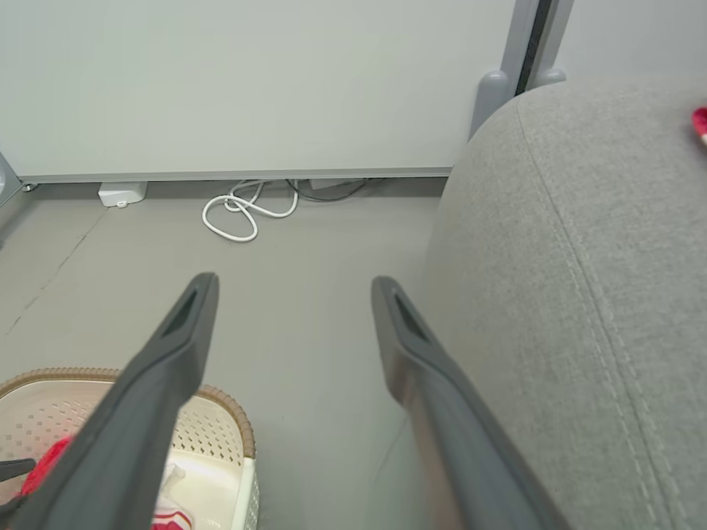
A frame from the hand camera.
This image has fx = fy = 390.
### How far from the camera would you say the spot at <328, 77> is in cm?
Somewhere near 59.6 centimeters.

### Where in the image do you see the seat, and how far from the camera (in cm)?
<627, 302>, 17.4 centimeters

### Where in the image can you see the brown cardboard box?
The camera can't see the brown cardboard box from here.

